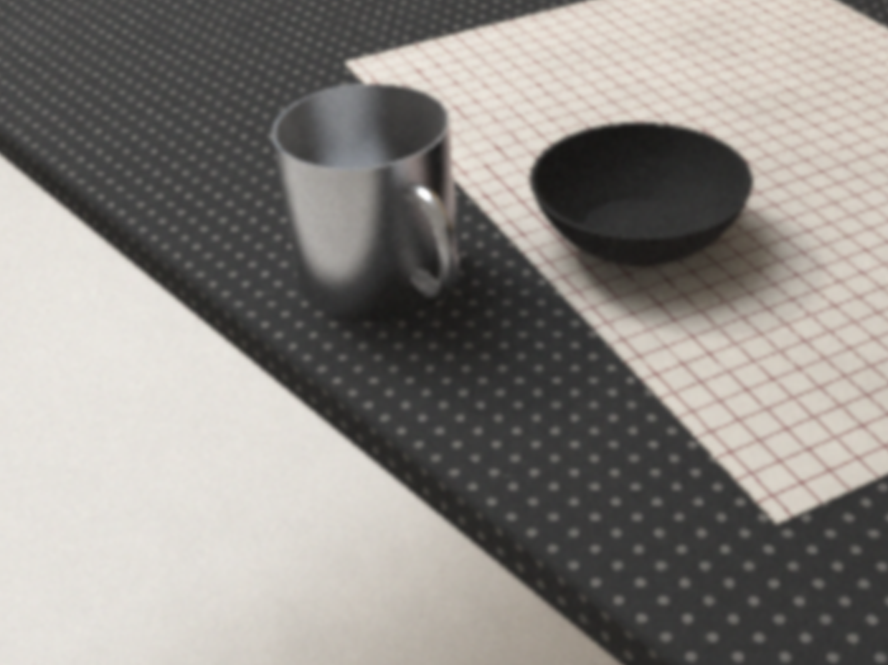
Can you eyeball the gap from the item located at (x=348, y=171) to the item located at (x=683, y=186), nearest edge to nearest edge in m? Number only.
0.04
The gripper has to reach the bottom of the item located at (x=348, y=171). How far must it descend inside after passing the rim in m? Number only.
0.09
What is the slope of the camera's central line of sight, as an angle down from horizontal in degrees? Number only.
38
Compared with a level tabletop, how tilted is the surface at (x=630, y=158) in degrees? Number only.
56
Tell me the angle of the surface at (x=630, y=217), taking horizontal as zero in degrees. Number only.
1
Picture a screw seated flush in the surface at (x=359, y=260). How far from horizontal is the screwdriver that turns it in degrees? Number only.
1
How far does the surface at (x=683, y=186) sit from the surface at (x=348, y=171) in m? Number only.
0.23
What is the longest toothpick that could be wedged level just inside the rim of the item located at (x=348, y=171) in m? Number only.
0.09
